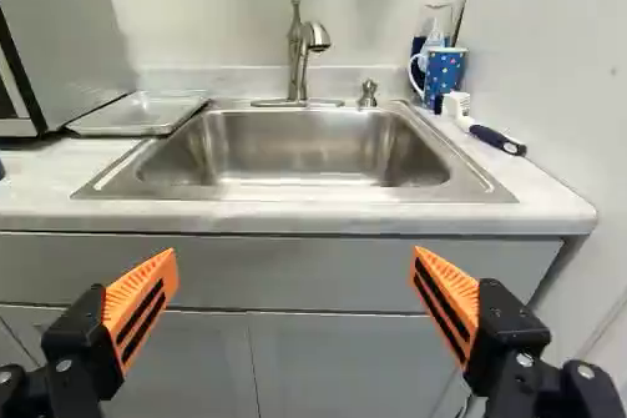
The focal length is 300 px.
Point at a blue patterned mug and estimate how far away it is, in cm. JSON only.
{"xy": [445, 61], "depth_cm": 70.5}
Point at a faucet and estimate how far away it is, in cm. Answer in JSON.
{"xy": [307, 39], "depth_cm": 58.3}
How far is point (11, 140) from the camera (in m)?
0.608
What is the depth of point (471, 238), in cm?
40.7
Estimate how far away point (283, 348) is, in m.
0.535
